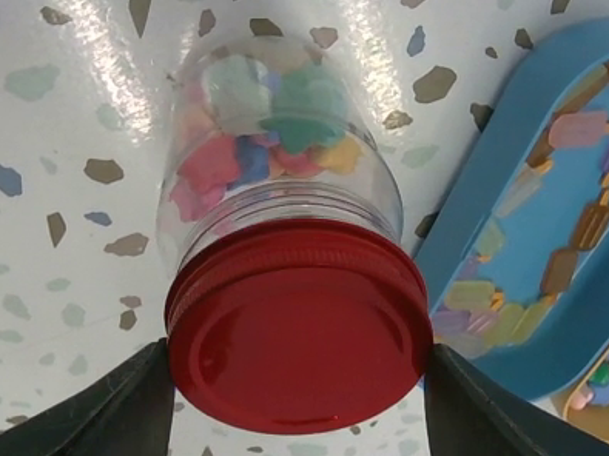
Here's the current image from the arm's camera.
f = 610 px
<question>Is the red round lid's width bigger than 3 cm? Answer yes or no.</question>
<answer>yes</answer>
